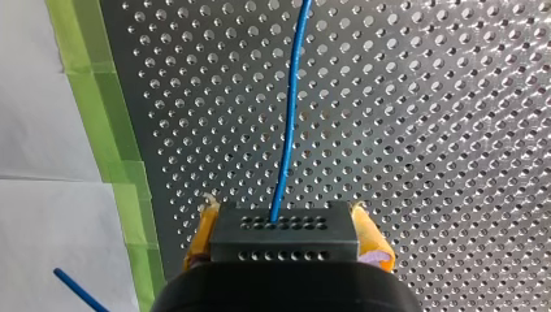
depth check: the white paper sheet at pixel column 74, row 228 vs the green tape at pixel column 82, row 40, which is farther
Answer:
The white paper sheet
